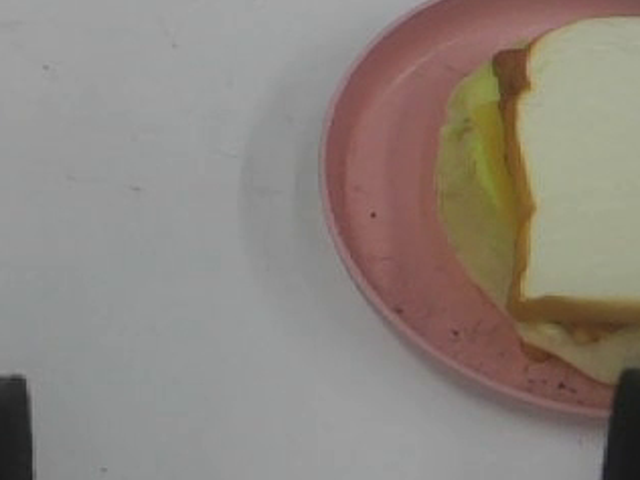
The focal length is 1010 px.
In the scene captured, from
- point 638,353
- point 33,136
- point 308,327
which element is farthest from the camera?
point 33,136

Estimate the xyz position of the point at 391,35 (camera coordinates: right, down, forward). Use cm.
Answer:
(3.1, -8.9, 43.4)

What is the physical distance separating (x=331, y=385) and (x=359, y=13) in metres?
0.189

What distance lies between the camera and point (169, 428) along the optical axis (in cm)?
37.9

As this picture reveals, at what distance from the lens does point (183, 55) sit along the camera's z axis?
0.466m

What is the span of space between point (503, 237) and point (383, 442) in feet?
0.285

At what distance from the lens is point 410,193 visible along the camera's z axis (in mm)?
420

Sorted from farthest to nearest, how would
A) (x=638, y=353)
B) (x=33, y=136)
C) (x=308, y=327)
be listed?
(x=33, y=136) → (x=308, y=327) → (x=638, y=353)

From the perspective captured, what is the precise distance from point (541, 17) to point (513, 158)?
0.369 ft

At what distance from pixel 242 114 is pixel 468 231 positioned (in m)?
0.124

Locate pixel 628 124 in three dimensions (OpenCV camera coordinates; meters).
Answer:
(0.117, -0.044, 0.383)

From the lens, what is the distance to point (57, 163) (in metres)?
0.437

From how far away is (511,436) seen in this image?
0.377 metres

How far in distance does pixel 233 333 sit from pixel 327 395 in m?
0.044

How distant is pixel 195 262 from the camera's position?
41.3 cm

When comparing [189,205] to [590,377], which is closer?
[590,377]

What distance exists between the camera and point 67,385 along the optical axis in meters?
0.387

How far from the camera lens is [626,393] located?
11.5 centimetres

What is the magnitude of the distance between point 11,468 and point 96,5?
401 millimetres

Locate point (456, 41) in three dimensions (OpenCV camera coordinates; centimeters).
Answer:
(6.2, -9.0, 45.2)

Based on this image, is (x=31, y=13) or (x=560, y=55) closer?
(x=560, y=55)

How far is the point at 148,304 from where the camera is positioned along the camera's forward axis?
0.404 meters
